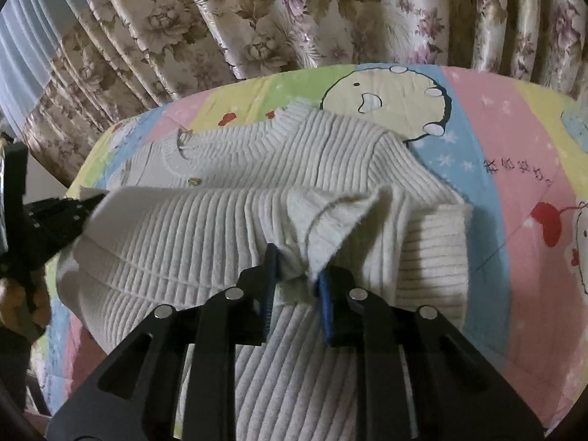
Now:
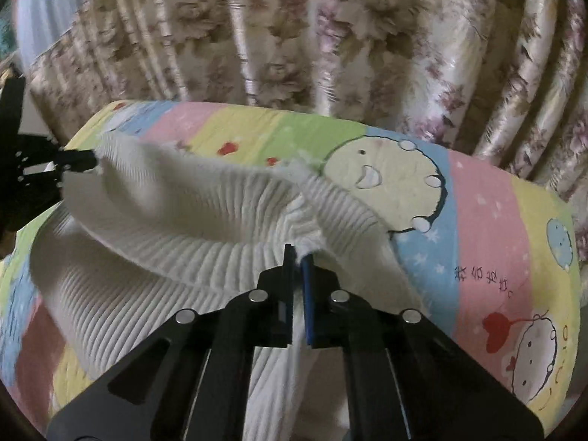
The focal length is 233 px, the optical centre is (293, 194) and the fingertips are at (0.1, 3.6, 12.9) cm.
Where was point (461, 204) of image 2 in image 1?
[469, 107]
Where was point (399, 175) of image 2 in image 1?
[398, 94]
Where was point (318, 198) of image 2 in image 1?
[322, 128]
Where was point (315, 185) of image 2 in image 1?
[317, 118]
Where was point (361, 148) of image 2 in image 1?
[354, 81]
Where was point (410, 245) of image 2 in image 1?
[429, 149]
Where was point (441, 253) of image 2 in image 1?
[463, 152]
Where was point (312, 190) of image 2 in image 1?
[315, 122]
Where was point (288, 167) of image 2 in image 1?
[287, 110]
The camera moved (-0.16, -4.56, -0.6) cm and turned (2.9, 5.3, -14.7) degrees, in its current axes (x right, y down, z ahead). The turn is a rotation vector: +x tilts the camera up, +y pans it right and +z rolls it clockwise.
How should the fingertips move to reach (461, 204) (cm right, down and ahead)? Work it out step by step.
Match in image 1: (469, 107)
Lens distortion: too large to triangulate
Estimated depth ≈ 20.3 cm
Right of the camera ≈ 18.1 cm
Down from the camera ≈ 1.1 cm
Offset = (right, down, depth) - fingertips = (18.1, 1.1, 20.3) - (0.1, 3.6, 12.9) = (18.0, -2.5, 7.4) cm
Would the fingertips close on that exact spot? no
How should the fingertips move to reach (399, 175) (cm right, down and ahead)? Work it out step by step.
Match in image 1: (398, 94)
Lens distortion: too large to triangulate
Estimated depth ≈ 23.3 cm
Right of the camera ≈ 11.4 cm
Down from the camera ≈ -2.0 cm
Offset = (right, down, depth) - fingertips = (11.4, -2.0, 23.3) - (0.1, 3.6, 12.9) = (11.3, -5.6, 10.4) cm
Would the fingertips close on that exact spot? no
